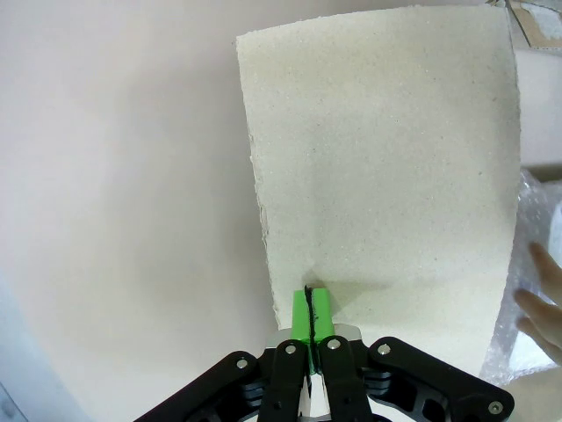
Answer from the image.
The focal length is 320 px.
The real-world distance between the spot at x=42, y=187 and the spot at x=215, y=176 is approximately 0.18m.
The real-world distance between the spot at x=250, y=185 and the spot at x=56, y=361 is approximately 0.38m.
The real-world distance between the spot at x=68, y=30 and the spot at x=440, y=205 is approximately 0.30m.
The spot at x=250, y=185 lies at roughly 0.22m from the camera.
The spot at x=68, y=30 is at a depth of 0.19m.
The z-distance from the camera to the spot at x=440, y=205 is 0.12m.
The camera sees the spot at x=42, y=187 at a depth of 0.24m.
